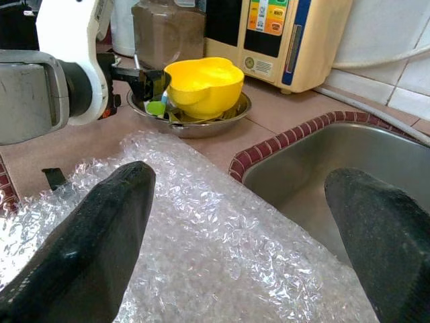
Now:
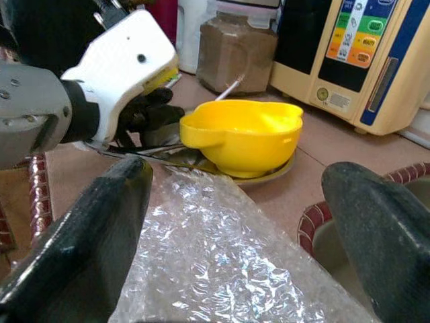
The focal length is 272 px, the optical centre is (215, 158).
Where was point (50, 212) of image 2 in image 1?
[10, 184]
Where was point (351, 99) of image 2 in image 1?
[272, 64]
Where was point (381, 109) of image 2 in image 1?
[296, 70]
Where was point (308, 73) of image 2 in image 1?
[235, 45]
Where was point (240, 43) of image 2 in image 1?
[170, 22]
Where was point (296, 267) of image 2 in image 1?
[217, 183]
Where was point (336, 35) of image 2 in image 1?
[253, 8]
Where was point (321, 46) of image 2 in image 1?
[242, 20]
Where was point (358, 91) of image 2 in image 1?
[276, 56]
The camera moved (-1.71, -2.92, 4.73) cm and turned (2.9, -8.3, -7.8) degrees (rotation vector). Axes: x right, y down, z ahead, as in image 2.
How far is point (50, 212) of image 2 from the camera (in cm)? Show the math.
In image 1: (10, 184)
Lens distortion: small
Without the rotation = (10, 184) rotated by (-2.9, 8.3, 7.8) degrees = (63, 172)
Shift in y = 172 - 212 = -40 px
Pixels from centre = 172 - 158 = 14 px
Depth = (focal length × move down - pixels from centre × move ahead) / shift = (272 × (-2.92) - 14 × 4.73) / (-40) = (-794.24 - 66.22) / (-40) = -860.46 / (-40) = 21.5 cm
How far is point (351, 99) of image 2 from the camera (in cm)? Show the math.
In image 1: (272, 64)
Lens distortion: small
Without the rotation = (272, 64) rotated by (-2.9, 8.3, 7.8) degrees = (325, 87)
Shift in x = 325 - 351 = -26 px
Pixels from centre = 325 - 215 = 110 px
Depth = (focal length × move right - pixels from centre × move ahead) / shift = (272 × (-1.71) - 110 × 4.73) / (-26) = (-465.12 - 520.3) / (-26) = -985.42 / (-26) = 37.9 cm
